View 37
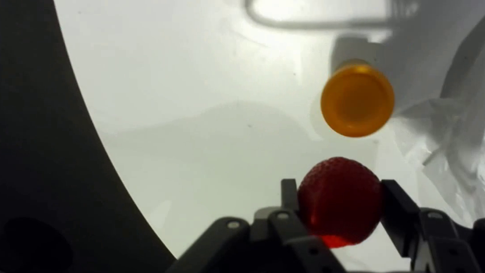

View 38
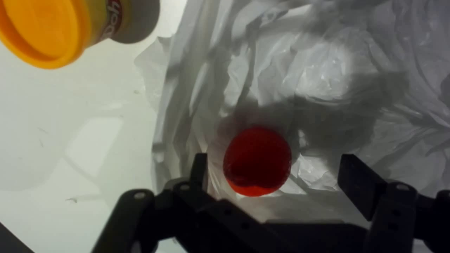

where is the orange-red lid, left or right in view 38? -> left
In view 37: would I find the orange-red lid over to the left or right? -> right
